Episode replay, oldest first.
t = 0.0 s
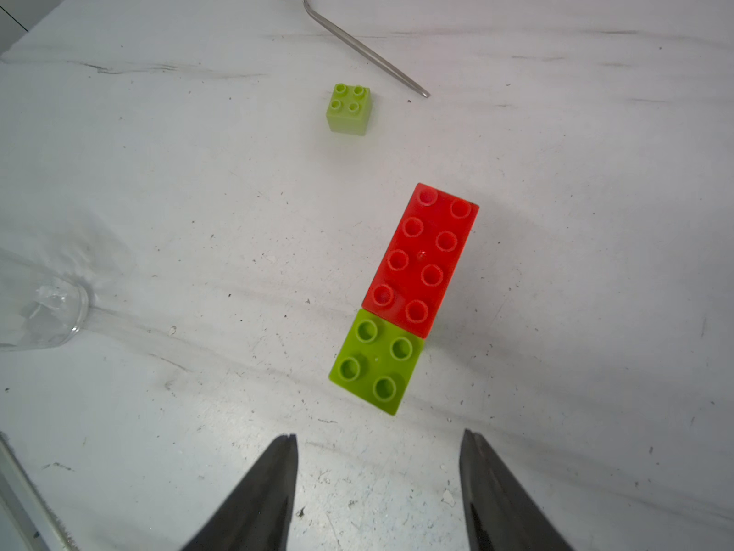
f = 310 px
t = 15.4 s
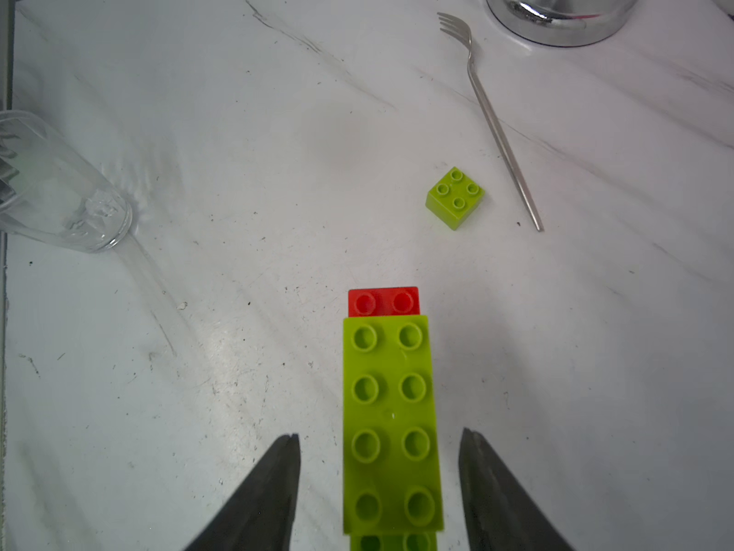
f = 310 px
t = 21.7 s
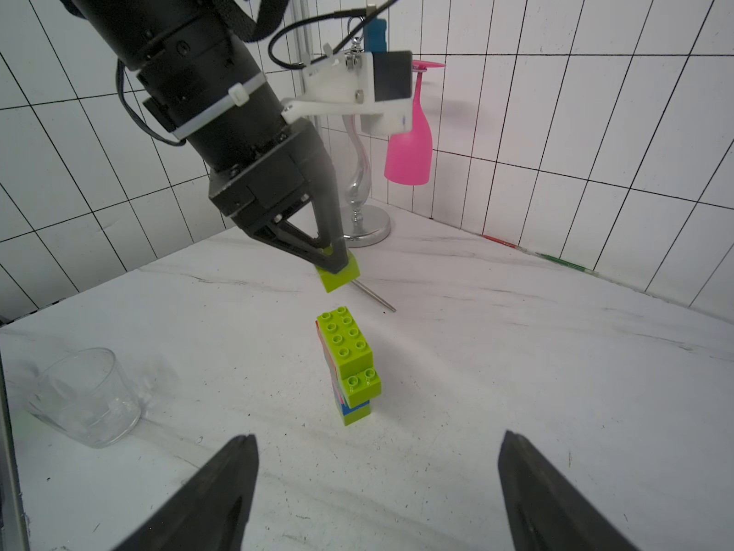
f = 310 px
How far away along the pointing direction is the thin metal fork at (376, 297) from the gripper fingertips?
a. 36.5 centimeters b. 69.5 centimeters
a
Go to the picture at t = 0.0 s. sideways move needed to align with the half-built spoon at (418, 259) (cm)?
right: 1.7 centimeters
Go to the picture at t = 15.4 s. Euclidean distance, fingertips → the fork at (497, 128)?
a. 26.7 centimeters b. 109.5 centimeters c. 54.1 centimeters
a
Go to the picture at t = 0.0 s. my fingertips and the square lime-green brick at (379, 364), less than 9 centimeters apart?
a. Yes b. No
a
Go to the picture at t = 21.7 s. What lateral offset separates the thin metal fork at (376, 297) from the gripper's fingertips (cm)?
left: 0.6 centimeters
